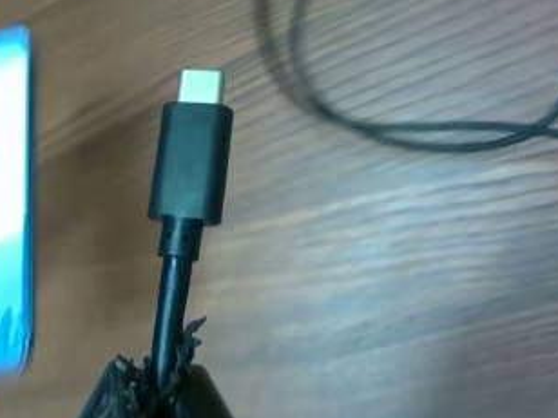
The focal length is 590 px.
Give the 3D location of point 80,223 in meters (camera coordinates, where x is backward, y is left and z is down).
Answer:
(-0.414, 0.145, 0.011)

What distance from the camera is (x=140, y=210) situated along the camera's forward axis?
0.403 meters

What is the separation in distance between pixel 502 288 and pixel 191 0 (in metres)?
0.271

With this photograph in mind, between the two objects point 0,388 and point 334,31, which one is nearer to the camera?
point 334,31

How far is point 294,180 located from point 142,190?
0.354 ft

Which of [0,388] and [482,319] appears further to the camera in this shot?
[0,388]

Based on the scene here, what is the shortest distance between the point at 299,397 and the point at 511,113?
204 mm

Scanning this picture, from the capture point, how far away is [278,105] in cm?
38.6

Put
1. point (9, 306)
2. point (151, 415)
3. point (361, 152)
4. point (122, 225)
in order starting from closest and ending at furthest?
point (151, 415) → point (9, 306) → point (361, 152) → point (122, 225)

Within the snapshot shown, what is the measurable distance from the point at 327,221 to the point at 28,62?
199 millimetres

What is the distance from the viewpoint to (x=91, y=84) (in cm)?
42.5

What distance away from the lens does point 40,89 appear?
0.436m

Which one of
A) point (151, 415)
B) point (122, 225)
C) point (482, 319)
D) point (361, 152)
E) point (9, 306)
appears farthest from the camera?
point (122, 225)

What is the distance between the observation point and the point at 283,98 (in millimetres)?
386

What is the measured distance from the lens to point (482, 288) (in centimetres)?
34.8

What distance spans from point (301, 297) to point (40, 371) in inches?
7.86

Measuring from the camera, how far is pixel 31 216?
24.9cm

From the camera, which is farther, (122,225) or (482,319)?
(122,225)

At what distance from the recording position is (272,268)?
14.84 inches

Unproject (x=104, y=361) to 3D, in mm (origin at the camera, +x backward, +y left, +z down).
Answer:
(-399, 121, 106)

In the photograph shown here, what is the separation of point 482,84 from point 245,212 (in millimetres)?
158

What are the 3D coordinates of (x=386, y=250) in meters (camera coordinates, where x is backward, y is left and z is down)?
(-0.362, -0.061, 0.024)

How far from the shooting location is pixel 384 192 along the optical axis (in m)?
0.365
